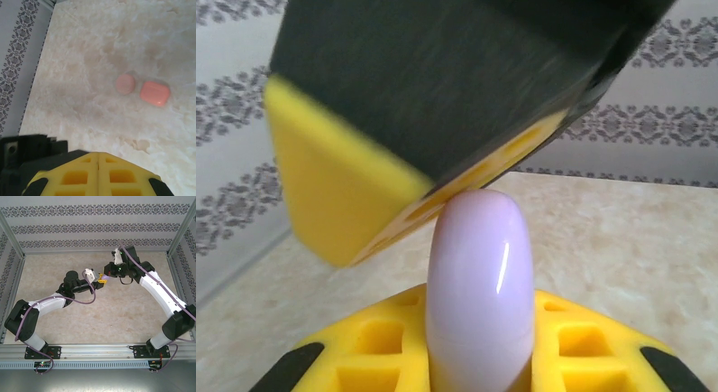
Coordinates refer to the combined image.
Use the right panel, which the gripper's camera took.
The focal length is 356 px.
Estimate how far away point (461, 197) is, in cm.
7.2
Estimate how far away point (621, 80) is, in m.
0.58
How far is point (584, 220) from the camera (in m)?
0.51
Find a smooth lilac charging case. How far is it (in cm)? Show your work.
Location: (479, 274)
Edges: (427, 290), (534, 290)
Size in pixels = 534 - 427 = 107 px
Physical size ~ 1.9 cm
Depth = focal length * physical size / size in pixels = 356 * 1.9 / 107 = 6.3 cm
